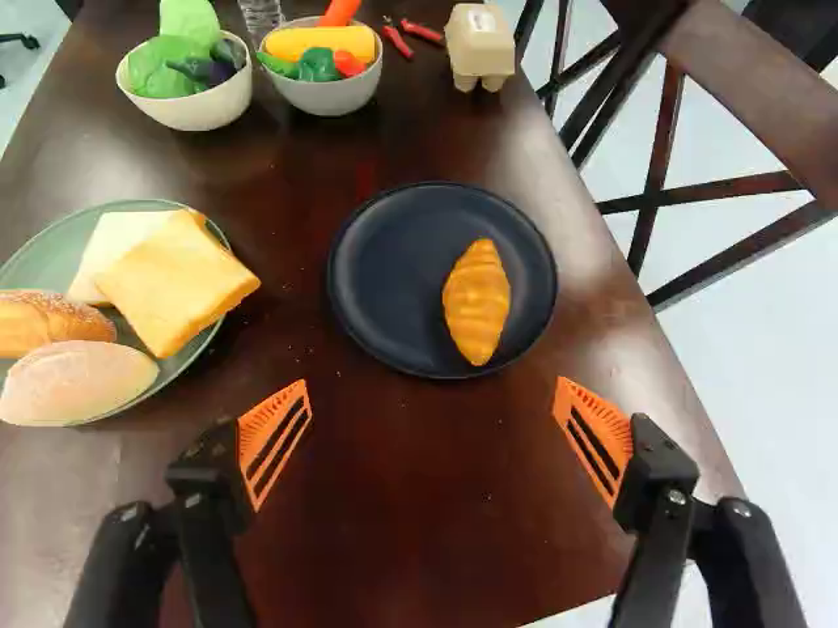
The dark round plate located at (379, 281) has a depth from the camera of 35.2 centimeters.
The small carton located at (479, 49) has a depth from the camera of 44.9 centimeters.
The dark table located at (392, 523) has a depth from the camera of 26.5 centimeters.
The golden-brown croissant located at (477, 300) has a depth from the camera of 30.4 centimeters.
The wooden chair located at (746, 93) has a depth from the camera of 39.9 centimeters.
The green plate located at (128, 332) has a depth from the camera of 30.7 centimeters.
